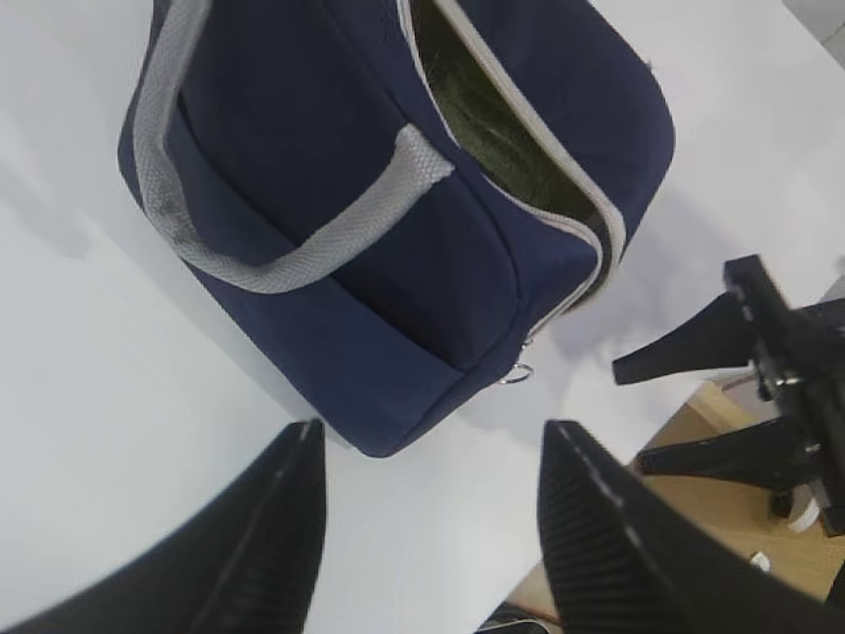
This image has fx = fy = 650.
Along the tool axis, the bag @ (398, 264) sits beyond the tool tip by 12 centimeters.
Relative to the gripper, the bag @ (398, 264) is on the left.
